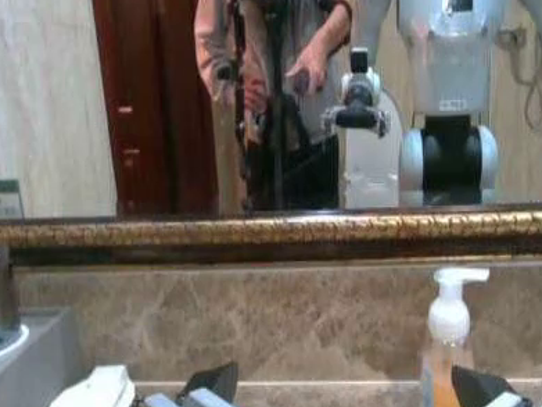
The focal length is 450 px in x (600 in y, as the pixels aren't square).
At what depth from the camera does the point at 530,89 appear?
1798mm

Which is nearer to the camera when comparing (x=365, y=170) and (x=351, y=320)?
(x=351, y=320)

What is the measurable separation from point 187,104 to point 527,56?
140.3 cm

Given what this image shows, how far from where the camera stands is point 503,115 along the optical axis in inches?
71.82

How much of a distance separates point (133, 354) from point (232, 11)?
848mm

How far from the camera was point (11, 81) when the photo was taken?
69.9 centimetres

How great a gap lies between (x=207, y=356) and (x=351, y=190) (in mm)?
1309

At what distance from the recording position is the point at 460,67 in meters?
0.817

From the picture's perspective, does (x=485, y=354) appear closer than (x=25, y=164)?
Yes

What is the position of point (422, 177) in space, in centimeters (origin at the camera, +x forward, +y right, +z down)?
(85.8, 30.0, -4.0)

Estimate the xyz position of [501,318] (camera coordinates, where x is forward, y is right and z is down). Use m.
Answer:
(0.397, 0.218, 0.081)

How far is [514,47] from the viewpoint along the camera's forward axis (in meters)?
1.796

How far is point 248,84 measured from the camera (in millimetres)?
1182

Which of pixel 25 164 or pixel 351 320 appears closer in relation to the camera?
pixel 351 320

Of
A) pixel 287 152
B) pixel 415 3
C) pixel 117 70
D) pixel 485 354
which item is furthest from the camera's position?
pixel 117 70

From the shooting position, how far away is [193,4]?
4.545ft

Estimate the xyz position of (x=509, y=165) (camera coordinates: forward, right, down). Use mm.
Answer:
(1843, 1041, -125)

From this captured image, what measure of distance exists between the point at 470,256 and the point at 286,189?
807 mm

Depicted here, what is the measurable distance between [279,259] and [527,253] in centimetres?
23.2

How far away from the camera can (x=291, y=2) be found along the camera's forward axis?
1115 mm

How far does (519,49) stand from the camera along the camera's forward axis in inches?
70.65

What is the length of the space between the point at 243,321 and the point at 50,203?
0.462 meters

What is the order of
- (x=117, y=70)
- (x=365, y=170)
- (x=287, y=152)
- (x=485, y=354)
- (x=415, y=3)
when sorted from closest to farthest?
(x=485, y=354)
(x=415, y=3)
(x=287, y=152)
(x=117, y=70)
(x=365, y=170)
